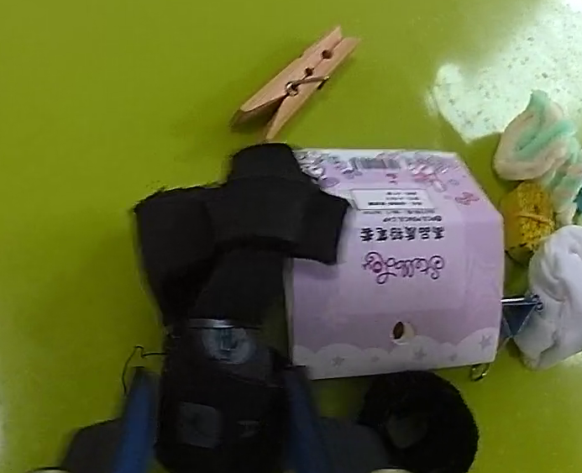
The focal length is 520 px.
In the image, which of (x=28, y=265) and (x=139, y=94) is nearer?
(x=28, y=265)

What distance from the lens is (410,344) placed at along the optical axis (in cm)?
14.3

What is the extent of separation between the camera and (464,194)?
0.504ft

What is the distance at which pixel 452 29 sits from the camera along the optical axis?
217mm

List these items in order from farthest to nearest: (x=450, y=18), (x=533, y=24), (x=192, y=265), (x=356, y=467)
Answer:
(x=533, y=24) > (x=450, y=18) > (x=192, y=265) > (x=356, y=467)

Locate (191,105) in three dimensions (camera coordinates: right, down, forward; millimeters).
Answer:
(-32, -44, 165)

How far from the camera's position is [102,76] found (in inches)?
6.28

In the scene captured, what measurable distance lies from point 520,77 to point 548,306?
126 mm

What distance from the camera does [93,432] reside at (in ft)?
0.292

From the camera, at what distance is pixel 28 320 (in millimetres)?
130

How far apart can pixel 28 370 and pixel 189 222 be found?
0.207 ft

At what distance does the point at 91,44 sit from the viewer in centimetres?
16.2

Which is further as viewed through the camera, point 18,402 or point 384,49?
point 384,49

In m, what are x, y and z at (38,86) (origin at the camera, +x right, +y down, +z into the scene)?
(-0.082, -0.051, 0.152)

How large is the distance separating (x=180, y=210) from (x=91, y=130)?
0.184 feet

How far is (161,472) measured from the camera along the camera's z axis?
128 millimetres

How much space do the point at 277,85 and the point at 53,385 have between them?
113 millimetres

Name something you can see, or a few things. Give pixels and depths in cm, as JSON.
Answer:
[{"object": "lilac box", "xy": [398, 278], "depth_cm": 14.0}]
